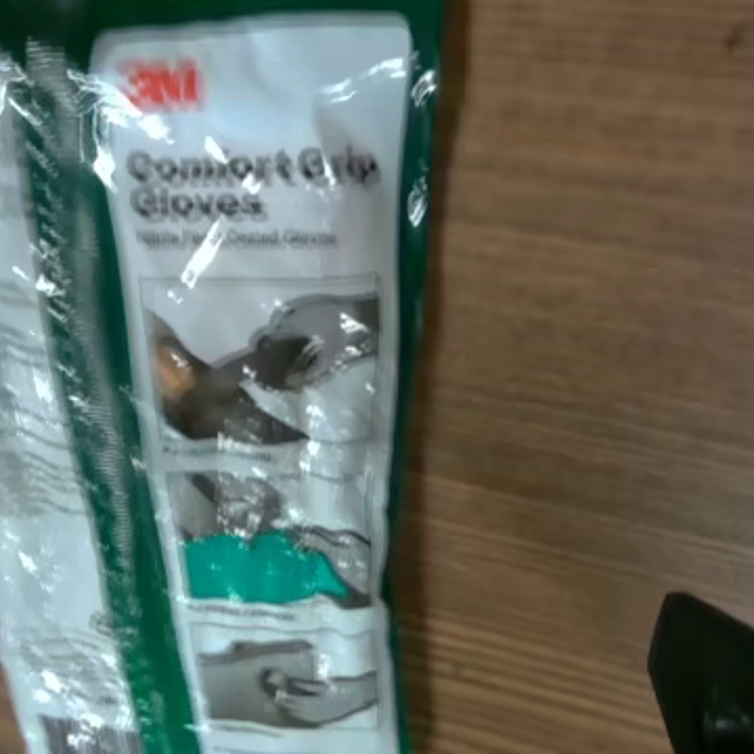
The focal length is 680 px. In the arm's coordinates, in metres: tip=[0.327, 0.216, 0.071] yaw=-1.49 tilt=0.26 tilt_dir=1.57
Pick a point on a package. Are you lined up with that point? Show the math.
Package: at (137, 164)
Spot straight below the gripper: (402, 413)
Offset right in the picture ≈ -0.055 m
Offset up in the picture ≈ 0.054 m
Picture right, in the arm's axes = (cos(yaw), sin(yaw)) = (cos(-1.49), sin(-1.49)) = (0.081, -0.997)
Picture up, in the arm's axes = (-sin(yaw), cos(yaw)) = (0.997, 0.081)
Move = offset right × picture right + offset up × picture up = -0.055 × (0.081, -0.997) + 0.054 × (0.997, 0.081) = (0.049, 0.059) m
Target = tip + move = (0.327, 0.216) + (0.049, 0.059) = (0.376, 0.275) m
Length of the move = √(0.049² + 0.059²) = 0.077 m
Lined up (within 0.02 m)? 0.077 ≥ 0.02, so no
